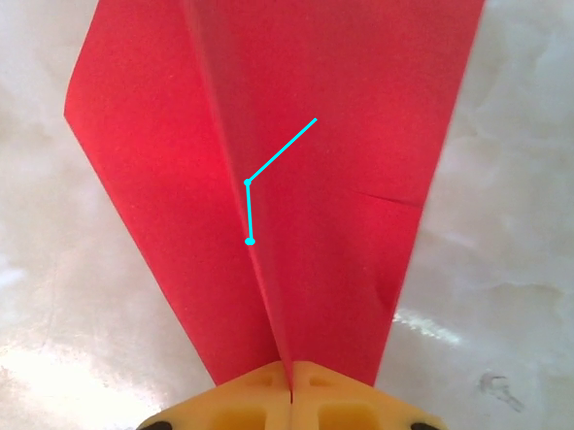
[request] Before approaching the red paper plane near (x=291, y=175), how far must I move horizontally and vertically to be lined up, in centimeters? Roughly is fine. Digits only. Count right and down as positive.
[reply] (0, -4)
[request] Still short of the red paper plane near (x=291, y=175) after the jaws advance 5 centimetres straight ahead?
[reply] no
